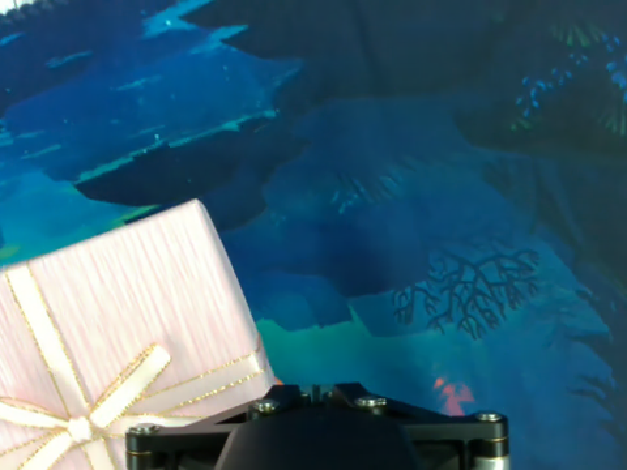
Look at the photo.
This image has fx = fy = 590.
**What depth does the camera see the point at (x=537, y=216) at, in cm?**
30.4 centimeters

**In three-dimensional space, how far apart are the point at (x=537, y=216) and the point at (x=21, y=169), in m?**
0.275 meters

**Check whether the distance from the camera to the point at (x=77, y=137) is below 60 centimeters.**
yep

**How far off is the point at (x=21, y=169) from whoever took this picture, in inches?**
12.7 inches

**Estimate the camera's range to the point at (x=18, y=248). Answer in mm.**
328 millimeters

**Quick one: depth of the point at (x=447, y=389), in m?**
0.316 meters

